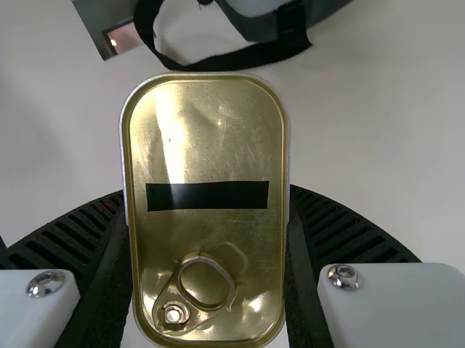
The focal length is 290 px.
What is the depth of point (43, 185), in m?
0.274
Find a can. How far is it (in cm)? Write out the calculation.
Position in the image: (204, 137)
Edges: (126, 211), (287, 209)
Size in pixels = sqrt((287 - 126)**2 + (211 - 209)**2) = 161 px
Physical size ~ 5.2 cm
Distance = focal length * physical size / size in pixels = 290 * 5.2 / 161 = 9.4 cm
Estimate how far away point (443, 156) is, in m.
0.313
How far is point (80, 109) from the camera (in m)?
0.280
